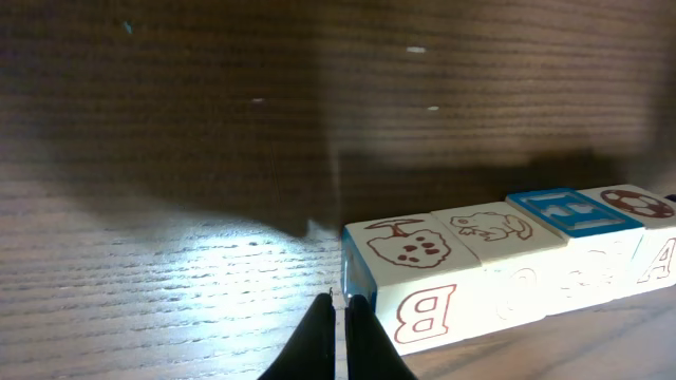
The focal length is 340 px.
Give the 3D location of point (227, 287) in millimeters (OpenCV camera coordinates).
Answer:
(-36, 31, 108)

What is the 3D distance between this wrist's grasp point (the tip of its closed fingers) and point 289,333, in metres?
0.038

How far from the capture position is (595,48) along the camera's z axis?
109mm

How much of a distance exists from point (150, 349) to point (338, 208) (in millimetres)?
76

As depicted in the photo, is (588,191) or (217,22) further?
(588,191)

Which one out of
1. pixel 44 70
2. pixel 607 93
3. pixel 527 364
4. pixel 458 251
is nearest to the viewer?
pixel 44 70

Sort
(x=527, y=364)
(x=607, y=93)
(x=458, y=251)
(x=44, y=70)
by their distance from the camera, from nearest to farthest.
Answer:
(x=44, y=70) < (x=458, y=251) < (x=607, y=93) < (x=527, y=364)

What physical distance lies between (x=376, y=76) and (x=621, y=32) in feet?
0.276

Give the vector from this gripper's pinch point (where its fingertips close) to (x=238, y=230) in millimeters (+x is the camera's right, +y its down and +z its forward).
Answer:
(-29, -22, 6)

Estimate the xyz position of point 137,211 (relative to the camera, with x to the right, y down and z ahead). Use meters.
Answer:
(-0.054, 0.006, 0.090)

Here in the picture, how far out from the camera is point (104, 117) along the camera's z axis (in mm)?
79

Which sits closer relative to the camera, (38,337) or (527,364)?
(38,337)

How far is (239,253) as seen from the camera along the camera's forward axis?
0.104 meters

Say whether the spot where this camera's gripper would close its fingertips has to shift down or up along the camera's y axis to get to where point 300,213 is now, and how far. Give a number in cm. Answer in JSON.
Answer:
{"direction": "up", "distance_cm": 2.7}

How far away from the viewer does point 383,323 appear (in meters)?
0.090

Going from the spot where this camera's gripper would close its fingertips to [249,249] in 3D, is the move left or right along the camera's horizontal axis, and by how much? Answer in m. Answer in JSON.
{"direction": "left", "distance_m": 0.027}

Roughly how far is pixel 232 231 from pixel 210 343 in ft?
0.145

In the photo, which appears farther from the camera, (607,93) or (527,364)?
(527,364)

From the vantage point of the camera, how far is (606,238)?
10.3cm

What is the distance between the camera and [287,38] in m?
0.083

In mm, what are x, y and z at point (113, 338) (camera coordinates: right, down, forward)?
(-70, 45, 104)

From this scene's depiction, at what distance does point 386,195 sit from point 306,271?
36 millimetres

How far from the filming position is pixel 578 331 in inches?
7.12

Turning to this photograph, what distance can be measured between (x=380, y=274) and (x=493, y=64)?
0.070 meters

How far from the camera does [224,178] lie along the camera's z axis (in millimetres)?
93

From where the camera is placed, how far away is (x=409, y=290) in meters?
0.088

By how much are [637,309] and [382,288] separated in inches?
7.50
